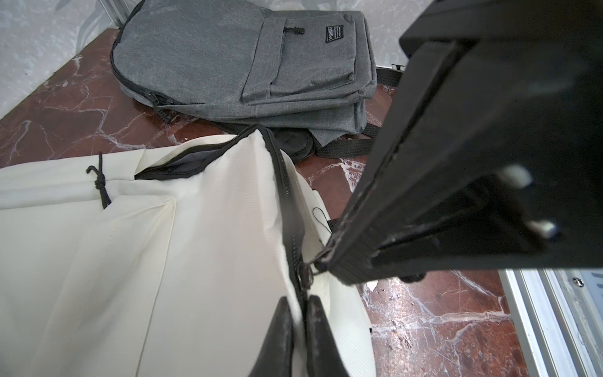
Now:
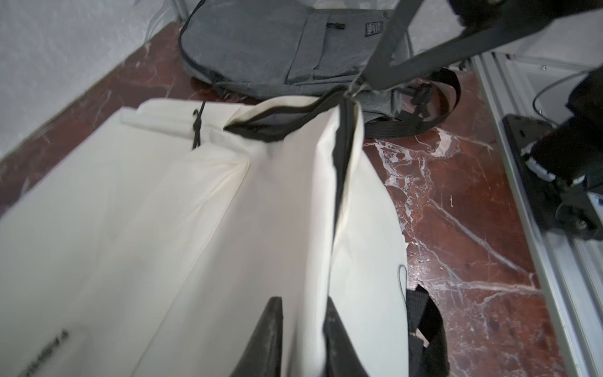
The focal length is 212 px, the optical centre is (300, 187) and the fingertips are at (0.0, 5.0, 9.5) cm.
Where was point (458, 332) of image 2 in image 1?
[432, 376]
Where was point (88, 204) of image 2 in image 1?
out of view
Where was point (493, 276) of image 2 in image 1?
[464, 305]
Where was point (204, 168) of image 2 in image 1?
[127, 220]
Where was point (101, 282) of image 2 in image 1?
out of view
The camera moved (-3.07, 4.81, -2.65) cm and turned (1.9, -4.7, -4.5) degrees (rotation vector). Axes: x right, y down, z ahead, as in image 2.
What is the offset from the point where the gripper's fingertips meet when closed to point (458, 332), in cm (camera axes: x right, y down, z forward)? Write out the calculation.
Match in image 1: (432, 376)
Lens distortion: small
Corrected for the turn = (432, 376) rotated by (-1.9, 4.7, 4.5) degrees = (445, 412)
Disparity in y = 412 - 332 = 80 px
Pixels from centre = 412 - 187 = 225 px
Depth = (focal length · move down - pixels from centre · move ahead) / disparity = (212 · 4.81 - 225 · (-2.65)) / 80 = (1019.72 - (-596.25)) / 80 = 1615.97 / 80 = 20.2 cm
Right of the camera ≈ 15.2 cm
Down from the camera ≈ 13.0 cm
Offset = (right, down, depth) - fingertips = (15.2, 13.0, 20.2) - (0.0, 5.0, 9.5) = (15.2, 8.0, 10.7) cm
Between the fingers? no
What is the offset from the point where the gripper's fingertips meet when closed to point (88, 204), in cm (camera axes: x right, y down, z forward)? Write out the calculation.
Match in image 1: out of view, so can't triangulate
Depth ≈ 22.4 cm
Right of the camera = (x - centre x) · depth / focal length = (88 - 300) · 22.4 / 212 = -22.4 cm
Down from the camera = (y - centre y) · depth / focal length = (204 - 187) · 22.4 / 212 = 1.8 cm
Offset = (right, down, depth) - fingertips = (-22.4, 1.8, 22.4) - (0.0, 5.0, 9.5) = (-22.4, -3.2, 12.9) cm
Between the fingers? no
